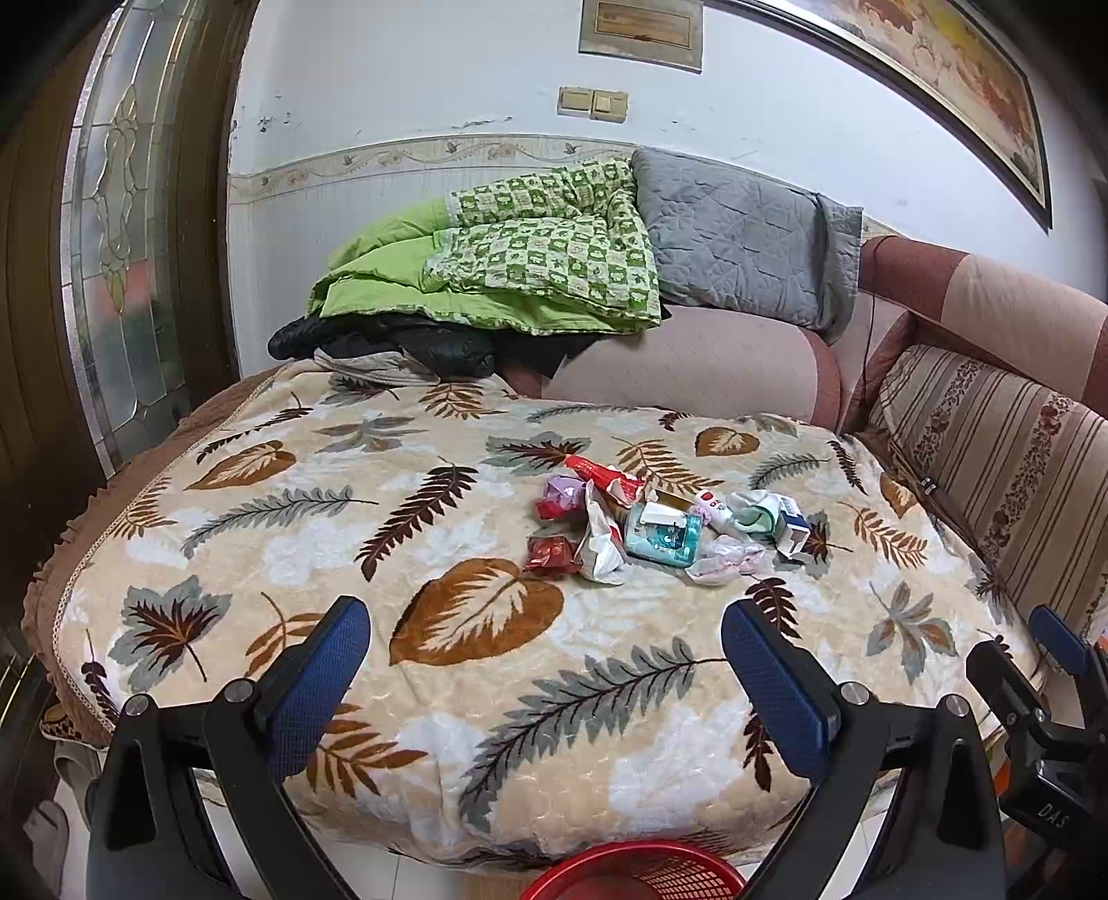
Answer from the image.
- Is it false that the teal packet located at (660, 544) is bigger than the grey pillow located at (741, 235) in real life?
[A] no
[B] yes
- B
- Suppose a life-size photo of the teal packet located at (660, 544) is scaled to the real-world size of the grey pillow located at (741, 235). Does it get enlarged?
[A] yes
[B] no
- A
